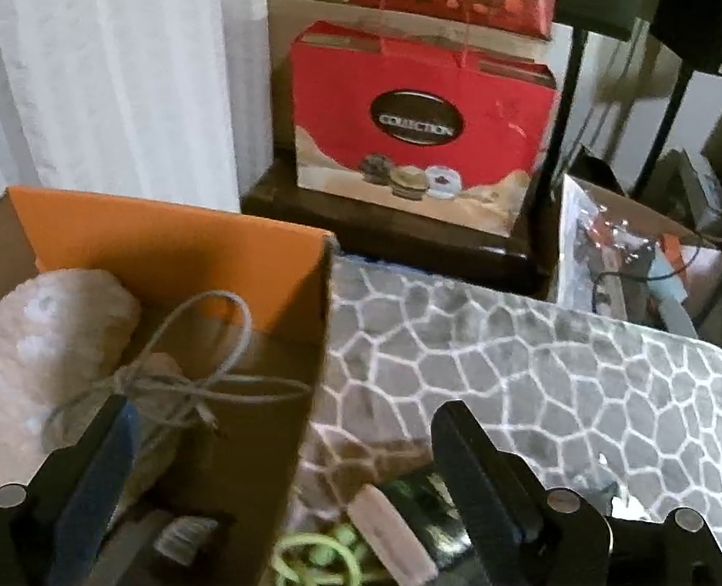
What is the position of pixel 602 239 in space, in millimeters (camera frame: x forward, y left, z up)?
(653, -372, 77)

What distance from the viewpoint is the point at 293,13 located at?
1.922ft

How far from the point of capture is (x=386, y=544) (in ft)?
0.631

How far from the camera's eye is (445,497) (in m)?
0.208

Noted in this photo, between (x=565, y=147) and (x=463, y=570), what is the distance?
0.835 meters

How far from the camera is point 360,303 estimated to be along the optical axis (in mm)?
336

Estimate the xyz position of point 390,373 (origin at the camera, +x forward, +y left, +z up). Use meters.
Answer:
(0.303, -0.019, -0.051)

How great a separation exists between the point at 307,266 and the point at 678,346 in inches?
12.56

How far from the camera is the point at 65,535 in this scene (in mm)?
61

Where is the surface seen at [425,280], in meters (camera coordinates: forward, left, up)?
(0.353, -0.048, 0.009)

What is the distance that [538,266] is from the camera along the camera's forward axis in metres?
0.662

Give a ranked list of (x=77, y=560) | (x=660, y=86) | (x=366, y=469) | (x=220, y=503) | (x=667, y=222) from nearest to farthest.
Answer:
1. (x=77, y=560)
2. (x=220, y=503)
3. (x=366, y=469)
4. (x=667, y=222)
5. (x=660, y=86)

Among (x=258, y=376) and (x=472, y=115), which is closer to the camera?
(x=258, y=376)

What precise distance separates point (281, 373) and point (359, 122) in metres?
0.407

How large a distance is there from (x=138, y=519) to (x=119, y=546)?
20mm

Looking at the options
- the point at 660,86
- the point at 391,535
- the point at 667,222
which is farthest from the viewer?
the point at 660,86

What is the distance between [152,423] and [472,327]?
0.720 ft

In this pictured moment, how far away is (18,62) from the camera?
256 mm

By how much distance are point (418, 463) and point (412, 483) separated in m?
0.058

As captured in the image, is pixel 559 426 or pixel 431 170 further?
pixel 431 170

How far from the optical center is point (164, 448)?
0.222 metres

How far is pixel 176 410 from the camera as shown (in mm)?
234

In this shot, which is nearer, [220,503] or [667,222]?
[220,503]
